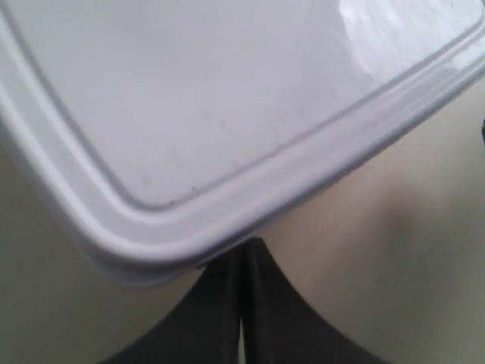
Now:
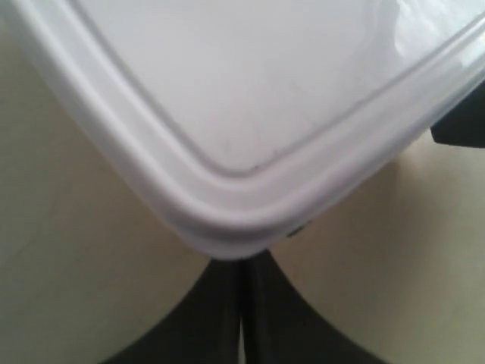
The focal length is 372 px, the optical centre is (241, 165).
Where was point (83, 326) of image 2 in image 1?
out of view
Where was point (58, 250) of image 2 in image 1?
out of view
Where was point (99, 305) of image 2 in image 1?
out of view
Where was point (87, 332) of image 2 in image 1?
out of view
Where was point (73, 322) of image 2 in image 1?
out of view
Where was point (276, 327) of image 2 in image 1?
on the gripper
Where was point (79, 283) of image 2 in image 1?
out of view
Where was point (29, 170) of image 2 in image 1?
out of view
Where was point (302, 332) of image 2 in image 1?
on the gripper
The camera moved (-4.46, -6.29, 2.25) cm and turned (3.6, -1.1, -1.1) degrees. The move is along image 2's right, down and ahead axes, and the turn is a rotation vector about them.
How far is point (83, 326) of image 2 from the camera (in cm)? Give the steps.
Match in image 1: out of view, so can't triangulate
Estimated depth: about 12.7 cm
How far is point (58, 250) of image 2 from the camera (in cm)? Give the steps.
Match in image 1: out of view, so can't triangulate
Estimated depth: about 13.2 cm
